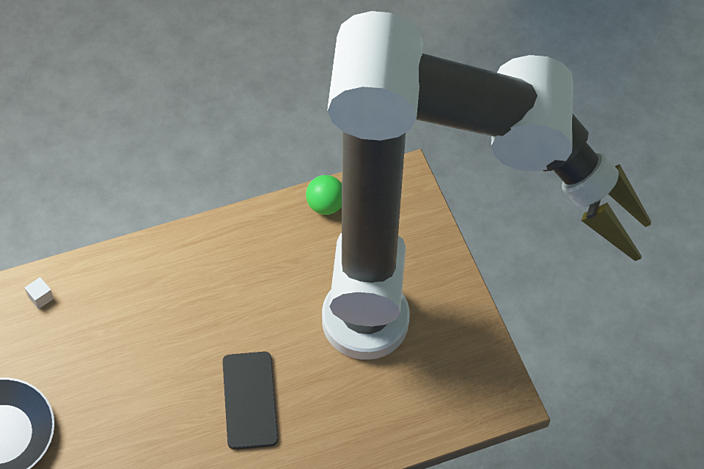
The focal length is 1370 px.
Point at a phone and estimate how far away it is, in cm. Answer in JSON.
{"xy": [249, 400], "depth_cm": 212.4}
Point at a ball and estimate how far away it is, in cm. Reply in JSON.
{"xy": [324, 194], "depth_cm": 226.3}
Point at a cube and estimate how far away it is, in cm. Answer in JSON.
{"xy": [39, 293], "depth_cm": 219.0}
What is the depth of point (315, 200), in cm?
226.9
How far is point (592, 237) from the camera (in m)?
3.253
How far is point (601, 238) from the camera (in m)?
3.252
